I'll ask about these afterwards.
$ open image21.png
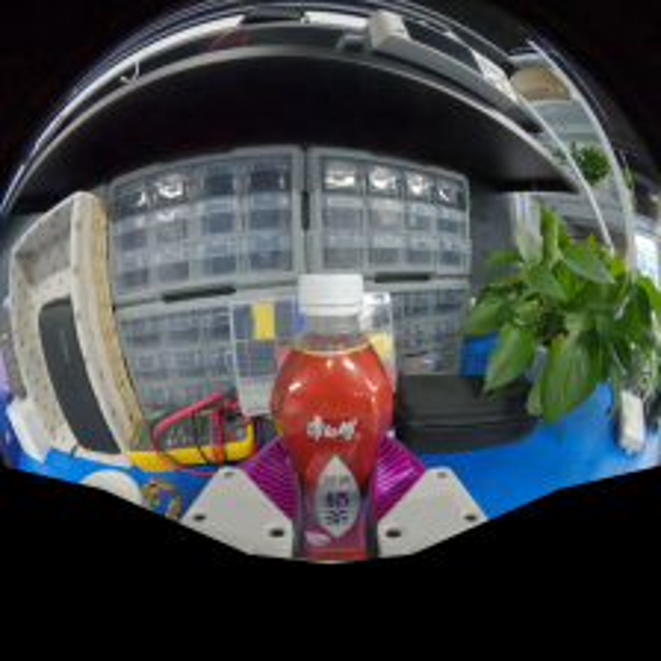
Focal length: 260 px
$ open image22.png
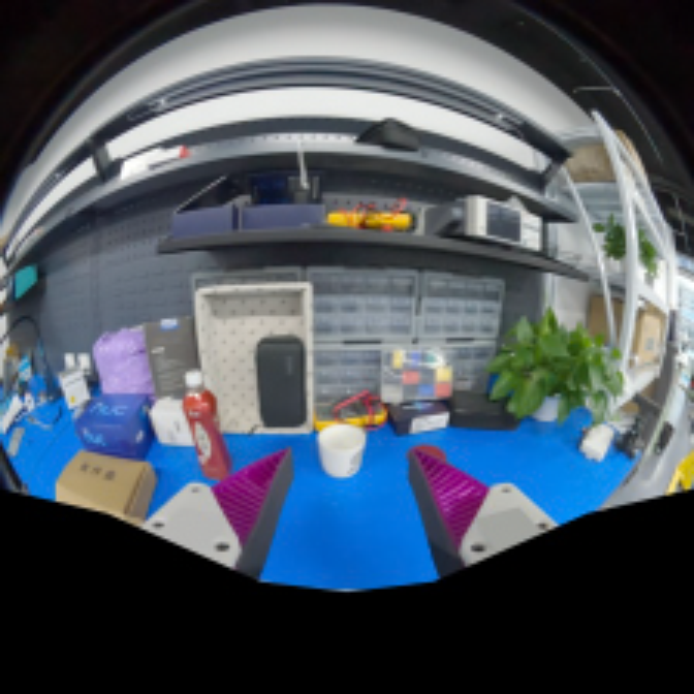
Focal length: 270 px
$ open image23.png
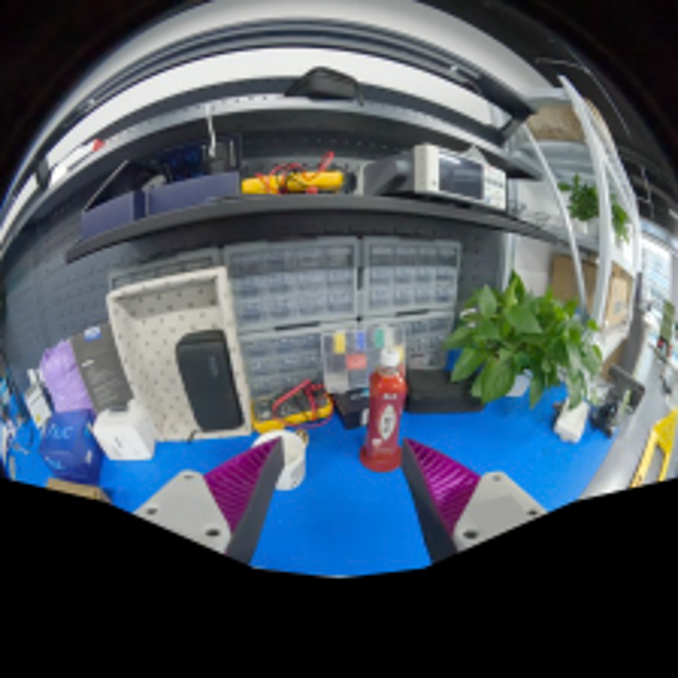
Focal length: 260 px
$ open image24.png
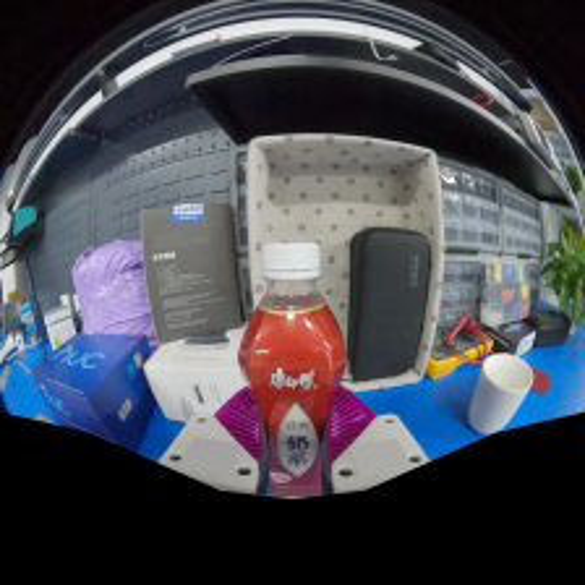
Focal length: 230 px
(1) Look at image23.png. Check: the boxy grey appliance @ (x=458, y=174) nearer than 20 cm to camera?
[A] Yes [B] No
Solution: [B]
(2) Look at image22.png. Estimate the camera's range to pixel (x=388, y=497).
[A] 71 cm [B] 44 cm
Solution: [B]
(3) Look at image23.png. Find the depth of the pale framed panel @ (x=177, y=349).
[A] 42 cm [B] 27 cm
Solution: [A]
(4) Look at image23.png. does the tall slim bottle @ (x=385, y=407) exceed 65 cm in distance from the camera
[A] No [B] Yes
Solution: [A]
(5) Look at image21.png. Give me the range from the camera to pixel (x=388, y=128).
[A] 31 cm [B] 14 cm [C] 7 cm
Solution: [A]
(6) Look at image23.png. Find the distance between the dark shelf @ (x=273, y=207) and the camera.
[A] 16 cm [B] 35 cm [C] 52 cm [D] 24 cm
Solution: [B]
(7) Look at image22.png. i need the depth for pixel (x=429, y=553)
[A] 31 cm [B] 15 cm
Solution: [A]
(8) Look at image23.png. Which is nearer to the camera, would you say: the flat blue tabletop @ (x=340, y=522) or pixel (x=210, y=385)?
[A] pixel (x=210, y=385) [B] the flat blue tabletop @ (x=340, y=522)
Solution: [B]
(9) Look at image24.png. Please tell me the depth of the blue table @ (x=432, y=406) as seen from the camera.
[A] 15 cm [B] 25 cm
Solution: [B]
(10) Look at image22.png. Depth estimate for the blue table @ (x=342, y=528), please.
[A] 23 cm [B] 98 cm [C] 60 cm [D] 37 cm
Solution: [D]
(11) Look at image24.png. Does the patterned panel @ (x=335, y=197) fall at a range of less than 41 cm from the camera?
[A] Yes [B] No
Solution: [A]
